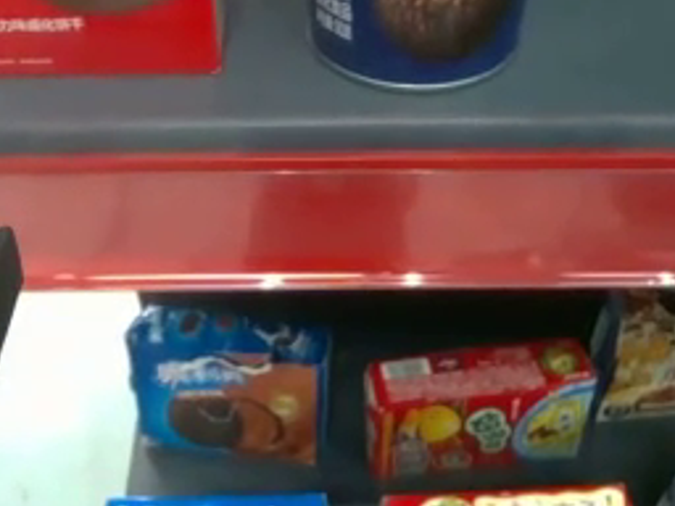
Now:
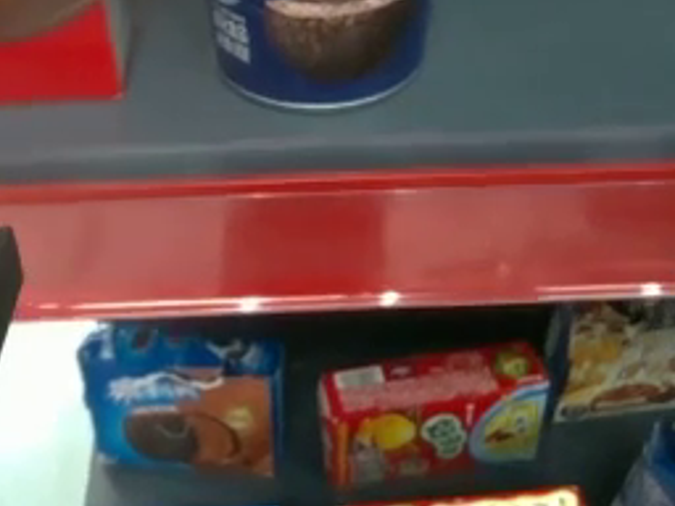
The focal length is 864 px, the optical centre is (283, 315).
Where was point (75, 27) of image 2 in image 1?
[179, 1]
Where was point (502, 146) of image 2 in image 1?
[599, 131]
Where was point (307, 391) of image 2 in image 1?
[353, 380]
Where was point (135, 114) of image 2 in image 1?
[234, 89]
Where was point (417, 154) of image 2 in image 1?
[514, 136]
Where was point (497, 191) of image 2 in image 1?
[592, 175]
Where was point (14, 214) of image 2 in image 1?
[114, 183]
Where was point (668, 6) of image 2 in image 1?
out of view
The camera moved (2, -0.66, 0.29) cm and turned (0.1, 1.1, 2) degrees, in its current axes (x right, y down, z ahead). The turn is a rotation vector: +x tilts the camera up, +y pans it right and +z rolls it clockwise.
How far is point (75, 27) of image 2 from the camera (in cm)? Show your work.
Match in image 1: (179, 1)
Lens distortion: small
Corrected for the turn = (179, 1) rotated by (-0.1, -1.1, -2) degrees = (151, 6)
Parallax in x = 151 − 75 = 76 px
Pixels from centre = 151 − 283 = -132 px
Depth = (focal length × move right − pixels from centre × move ahead) ÷ parallax = (864 × 2 − (-132) × 0.29) ÷ 76 = (1728 − (-38.28)) ÷ 76 = 1766.28 ÷ 76 = 23.2 cm
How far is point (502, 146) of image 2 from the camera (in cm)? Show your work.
Match in image 1: (599, 131)
Lens distortion: small
Corrected for the turn = (599, 131) rotated by (-0.1, -1.1, -2) degrees = (574, 123)
Parallax in x = 574 − 502 = 72 px
Pixels from centre = 574 − 283 = 291 px
Depth = (focal length × move right − pixels from centre × move ahead) ÷ parallax = (864 × 2 − 291 × 0.29) ÷ 72 = (1728 − 84.39) ÷ 72 = 1643.61 ÷ 72 = 22.8 cm
